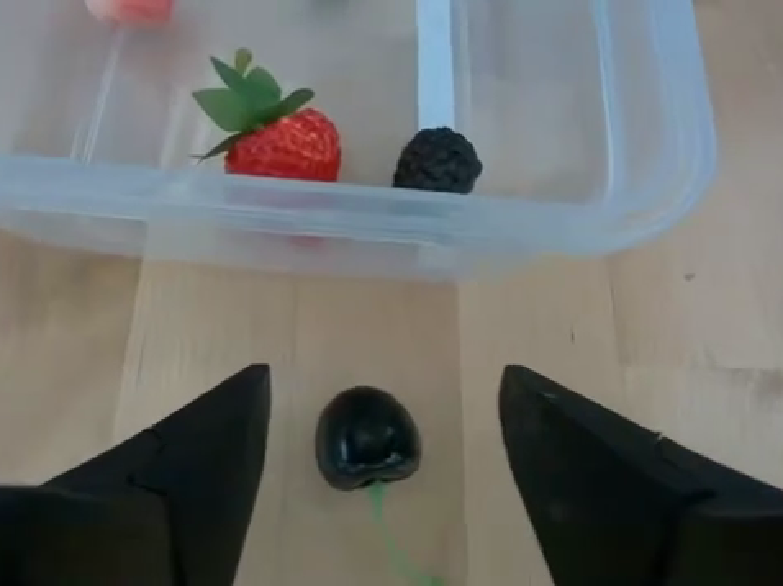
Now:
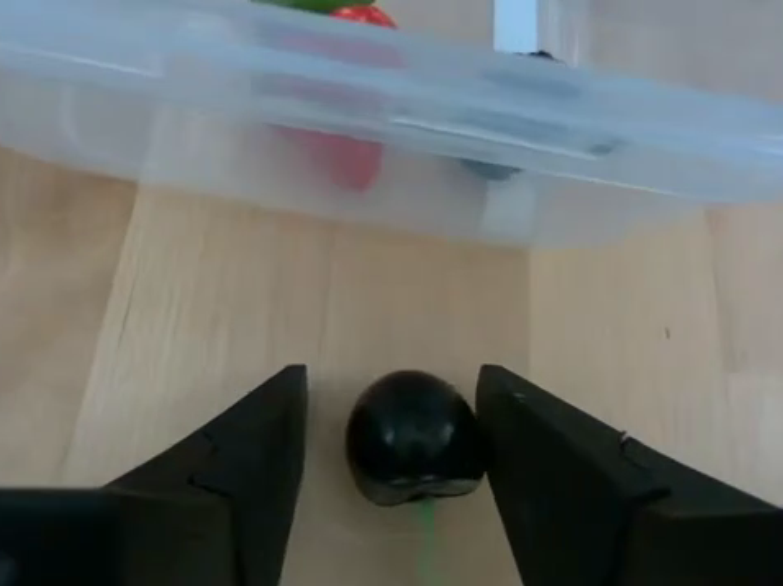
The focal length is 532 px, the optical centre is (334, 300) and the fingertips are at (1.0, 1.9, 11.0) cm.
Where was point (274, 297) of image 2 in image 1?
[254, 333]
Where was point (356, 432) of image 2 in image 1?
[320, 436]
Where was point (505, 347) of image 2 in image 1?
[440, 359]
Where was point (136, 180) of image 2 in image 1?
[140, 258]
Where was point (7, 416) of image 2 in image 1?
[56, 443]
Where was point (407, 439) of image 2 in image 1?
[359, 438]
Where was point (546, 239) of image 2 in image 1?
[467, 273]
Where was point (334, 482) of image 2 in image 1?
[307, 475]
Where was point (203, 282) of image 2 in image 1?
[199, 328]
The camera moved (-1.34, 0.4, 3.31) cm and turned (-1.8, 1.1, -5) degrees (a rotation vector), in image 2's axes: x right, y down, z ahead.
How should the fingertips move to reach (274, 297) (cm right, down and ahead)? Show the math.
In image 1: (254, 333)
Lens distortion: small
Without the rotation = (254, 333) rotated by (1.8, -1.1, 5) degrees = (242, 309)
Parallax in x = 242 − 274 = -32 px
Pixels from centre = 242 − 334 = -92 px
Depth = (focal length × move right − pixels from centre × move ahead) / parallax = (532 × (-1.34) − (-92) × 3.31) / (-32) = (-712.88 − (-304.52)) / (-32) = -408.36 / (-32) = 12.8 cm
Right of the camera = (x − centre x) × depth / focal length = (274 − 334) × 12.8 / 532 = -1.4 cm
Down from the camera = (y − centre y) × depth / focal length = (297 − 300) × 12.8 / 532 = -0.1 cm
Offset = (right, down, depth) − fingertips = (-1.4, -0.1, 12.8) − (1.0, 1.9, 11.0) = (-2.4, -2.0, 1.8) cm
Is that point where the fingertips would close? no
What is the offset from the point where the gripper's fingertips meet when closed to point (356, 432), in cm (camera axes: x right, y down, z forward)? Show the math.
In image 1: (320, 436)
Lens distortion: small
Without the rotation = (320, 436) rotated by (1.8, -1.1, 5) degrees = (299, 416)
Parallax in x = 299 − 356 = -57 px
Pixels from centre = 299 − 334 = -35 px
Depth = (focal length × move right − pixels from centre × move ahead) / parallax = (532 × (-1.34) − (-35) × 3.31) / (-57) = (-712.88 − (-115.85)) / (-57) = -597.03 / (-57) = 10.5 cm
Right of the camera = (x − centre x) × depth / focal length = (356 − 334) × 10.5 / 532 = 0.4 cm
Down from the camera = (y − centre y) × depth / focal length = (432 − 300) × 10.5 / 532 = 2.6 cm
Offset = (right, down, depth) − fingertips = (0.4, 2.6, 10.5) − (1.0, 1.9, 11.0) = (-0.6, 0.7, -0.5) cm
Is that point where the fingertips would close? yes
